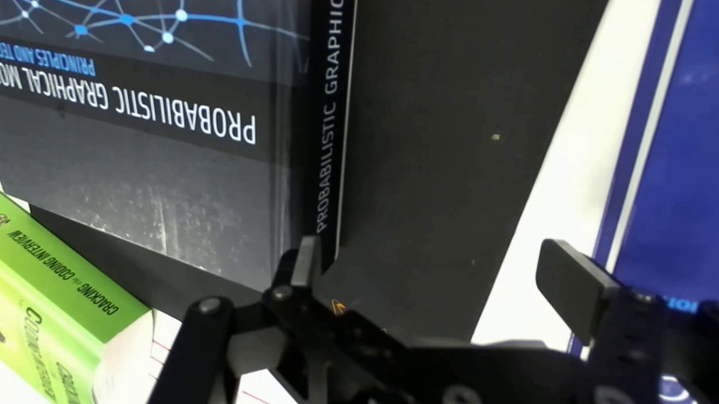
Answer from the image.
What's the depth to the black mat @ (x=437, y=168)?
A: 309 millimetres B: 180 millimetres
B
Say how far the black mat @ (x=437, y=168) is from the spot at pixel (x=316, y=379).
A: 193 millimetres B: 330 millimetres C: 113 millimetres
C
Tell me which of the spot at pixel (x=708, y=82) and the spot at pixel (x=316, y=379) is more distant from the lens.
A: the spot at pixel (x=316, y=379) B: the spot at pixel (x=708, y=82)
B
